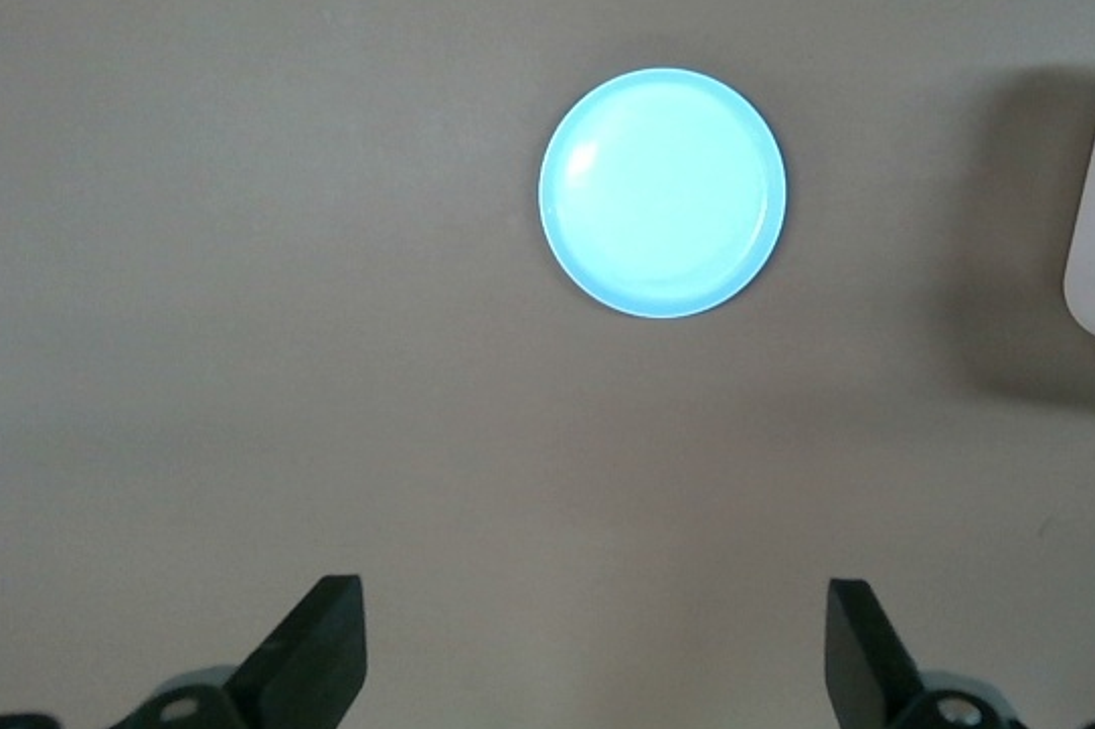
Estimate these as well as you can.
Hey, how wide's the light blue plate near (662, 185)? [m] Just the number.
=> 0.185
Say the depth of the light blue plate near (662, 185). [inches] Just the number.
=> 23.6
